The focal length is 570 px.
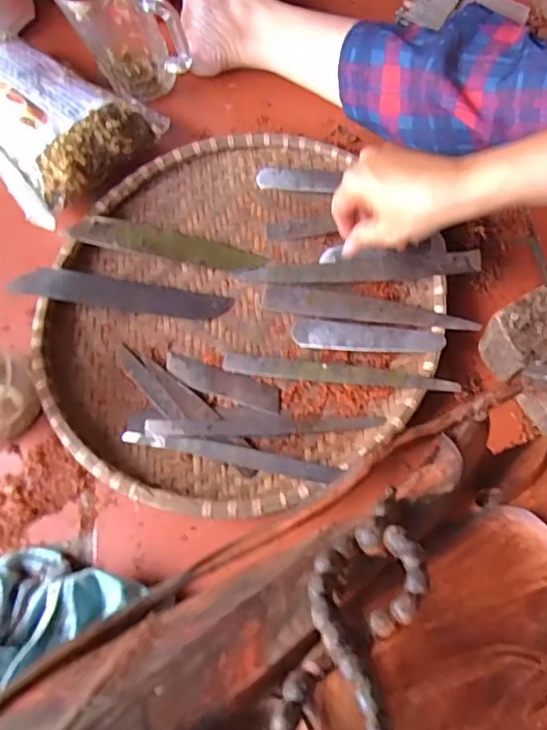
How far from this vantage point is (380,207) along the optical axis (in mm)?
393

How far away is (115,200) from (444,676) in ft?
1.57

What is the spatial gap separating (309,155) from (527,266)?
238 mm

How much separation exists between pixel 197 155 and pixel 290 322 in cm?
20.3

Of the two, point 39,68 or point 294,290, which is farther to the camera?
point 39,68

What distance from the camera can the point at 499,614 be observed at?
9.15 inches

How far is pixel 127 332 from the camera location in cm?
53.7

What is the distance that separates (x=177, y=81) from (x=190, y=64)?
32mm

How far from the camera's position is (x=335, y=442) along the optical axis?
1.544ft

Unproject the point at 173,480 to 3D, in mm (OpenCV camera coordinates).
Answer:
(-69, 80, 480)

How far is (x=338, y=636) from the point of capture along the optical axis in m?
0.21

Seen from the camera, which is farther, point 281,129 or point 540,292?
point 281,129

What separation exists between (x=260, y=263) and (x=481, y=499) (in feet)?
1.10

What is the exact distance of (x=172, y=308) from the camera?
52.4 cm

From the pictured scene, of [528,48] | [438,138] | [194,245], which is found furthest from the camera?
[194,245]

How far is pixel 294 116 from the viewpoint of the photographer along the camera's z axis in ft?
1.90

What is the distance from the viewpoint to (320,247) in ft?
1.73

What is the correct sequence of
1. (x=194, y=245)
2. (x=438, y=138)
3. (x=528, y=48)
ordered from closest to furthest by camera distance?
(x=528, y=48) < (x=438, y=138) < (x=194, y=245)

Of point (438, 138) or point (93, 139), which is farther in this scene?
point (93, 139)

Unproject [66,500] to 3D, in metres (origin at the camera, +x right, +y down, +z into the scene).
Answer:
(-0.152, 0.096, 0.509)

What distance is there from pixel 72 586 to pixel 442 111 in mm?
455

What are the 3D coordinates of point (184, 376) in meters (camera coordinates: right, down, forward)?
(-0.069, 0.002, 0.513)

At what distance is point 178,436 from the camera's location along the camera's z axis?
489 mm
